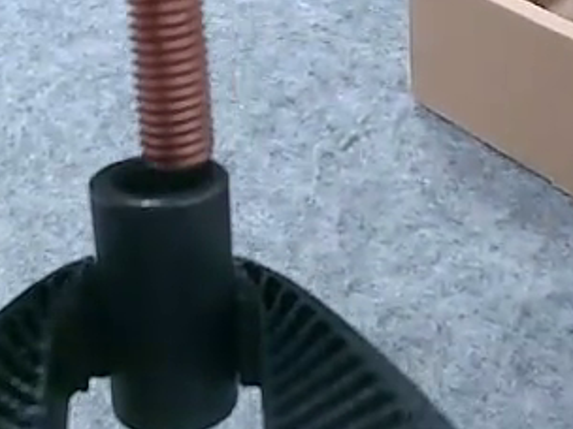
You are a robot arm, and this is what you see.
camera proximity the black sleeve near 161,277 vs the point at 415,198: The black sleeve near 161,277.
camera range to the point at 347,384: 104 millimeters.
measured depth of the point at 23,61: 361 millimeters.
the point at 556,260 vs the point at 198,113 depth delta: 156 millimeters.
